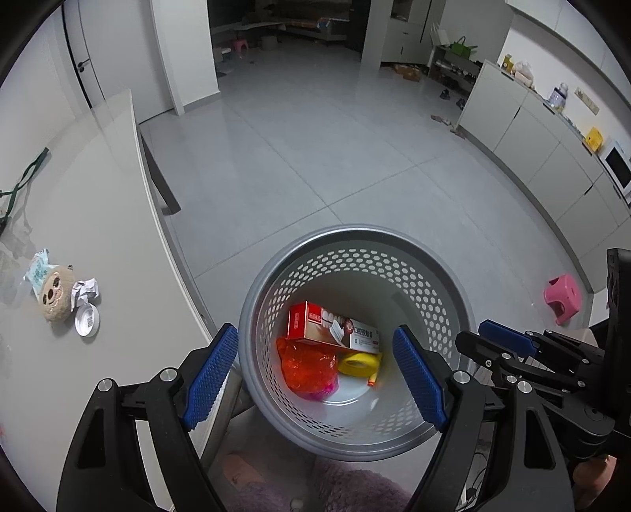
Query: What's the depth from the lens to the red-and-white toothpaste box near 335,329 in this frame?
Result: Its depth is about 0.356 meters.
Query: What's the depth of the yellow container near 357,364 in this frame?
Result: Its depth is about 0.402 meters.
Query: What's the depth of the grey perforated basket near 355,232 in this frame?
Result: Its depth is about 0.284 meters.
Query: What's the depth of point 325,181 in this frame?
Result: Its depth is about 1.282 meters.
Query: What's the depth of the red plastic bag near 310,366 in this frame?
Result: Its depth is about 0.344 meters.
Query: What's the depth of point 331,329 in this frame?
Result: Its depth is about 0.349 meters.
